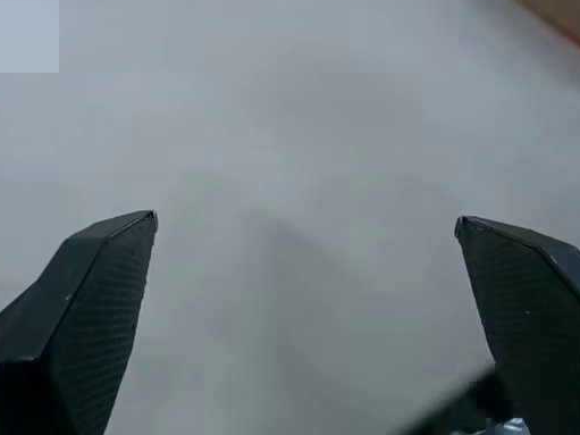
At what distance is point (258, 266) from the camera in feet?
0.450

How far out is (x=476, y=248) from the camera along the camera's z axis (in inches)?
3.80

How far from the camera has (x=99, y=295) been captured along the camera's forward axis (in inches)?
2.70

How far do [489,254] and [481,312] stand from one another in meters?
0.013

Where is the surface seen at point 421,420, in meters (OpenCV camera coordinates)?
(0.038, 0.058, 0.132)

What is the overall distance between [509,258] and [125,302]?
0.069 metres

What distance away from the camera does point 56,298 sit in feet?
0.201

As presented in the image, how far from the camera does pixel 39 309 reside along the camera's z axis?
0.198 ft

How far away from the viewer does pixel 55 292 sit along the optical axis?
0.062m

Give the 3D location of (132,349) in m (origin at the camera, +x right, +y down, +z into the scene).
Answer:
(-0.031, 0.026, 0.087)

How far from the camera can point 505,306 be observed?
8.3cm

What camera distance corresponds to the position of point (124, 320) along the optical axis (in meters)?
0.080

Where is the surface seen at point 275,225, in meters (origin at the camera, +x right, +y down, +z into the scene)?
(-0.005, 0.002, 0.149)

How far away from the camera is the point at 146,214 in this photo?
0.321 feet
